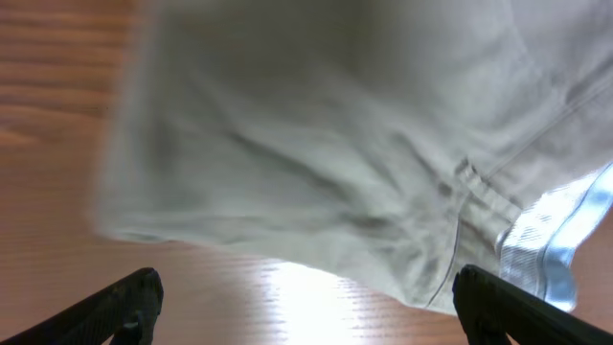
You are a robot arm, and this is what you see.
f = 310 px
### How far am I from the cloth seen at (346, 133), measured at the fingertips, in mm? Just the number.
123

